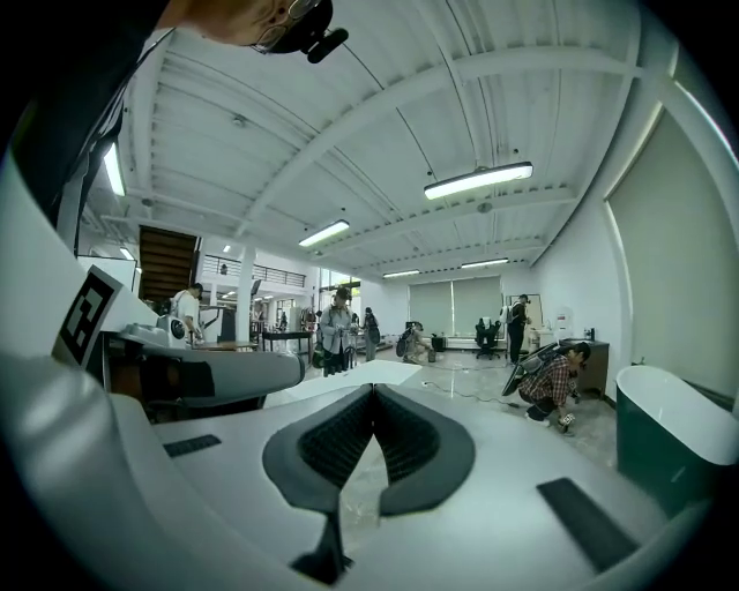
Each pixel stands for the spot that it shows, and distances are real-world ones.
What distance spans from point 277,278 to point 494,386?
20.322ft

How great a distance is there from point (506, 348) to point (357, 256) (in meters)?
5.128

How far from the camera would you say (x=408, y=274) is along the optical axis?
505.2 centimetres

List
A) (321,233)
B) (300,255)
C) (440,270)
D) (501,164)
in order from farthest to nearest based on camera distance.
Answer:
(440,270) → (300,255) → (321,233) → (501,164)

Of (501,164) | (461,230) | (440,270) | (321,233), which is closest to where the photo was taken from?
(501,164)

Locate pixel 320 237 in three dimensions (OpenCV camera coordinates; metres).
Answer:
(-0.897, -1.032, 2.815)

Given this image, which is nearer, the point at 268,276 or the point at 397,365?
the point at 397,365

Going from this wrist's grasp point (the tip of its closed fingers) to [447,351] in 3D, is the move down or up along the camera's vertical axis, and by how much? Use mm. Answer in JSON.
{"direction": "down", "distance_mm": 1741}

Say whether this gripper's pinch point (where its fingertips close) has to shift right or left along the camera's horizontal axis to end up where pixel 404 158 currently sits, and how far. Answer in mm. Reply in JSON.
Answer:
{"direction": "right", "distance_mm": 357}

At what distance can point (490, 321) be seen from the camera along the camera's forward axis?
4.029 meters

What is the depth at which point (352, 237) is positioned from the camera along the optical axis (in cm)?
351.4

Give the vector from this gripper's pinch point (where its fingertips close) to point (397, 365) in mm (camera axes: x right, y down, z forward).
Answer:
(336, 851, 2115)

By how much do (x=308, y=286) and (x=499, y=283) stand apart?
5.747 metres

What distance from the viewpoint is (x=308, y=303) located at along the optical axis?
5342 mm

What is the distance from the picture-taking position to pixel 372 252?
4439 millimetres

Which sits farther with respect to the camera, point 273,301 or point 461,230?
point 273,301

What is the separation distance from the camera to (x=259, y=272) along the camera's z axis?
5015mm

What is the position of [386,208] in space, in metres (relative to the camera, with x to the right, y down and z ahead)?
(0.209, -1.417, 2.579)

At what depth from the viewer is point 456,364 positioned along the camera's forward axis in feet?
13.131

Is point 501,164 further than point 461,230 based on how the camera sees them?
No

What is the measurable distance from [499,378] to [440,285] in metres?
3.006

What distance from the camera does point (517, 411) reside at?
4.999ft

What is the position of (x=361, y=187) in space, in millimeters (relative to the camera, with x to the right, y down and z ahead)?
(-149, -1484, 2116)

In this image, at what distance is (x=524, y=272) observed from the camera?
3.995 m

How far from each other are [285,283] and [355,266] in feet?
7.573

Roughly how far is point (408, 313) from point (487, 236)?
3109mm

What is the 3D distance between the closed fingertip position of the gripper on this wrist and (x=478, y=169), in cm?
218.0
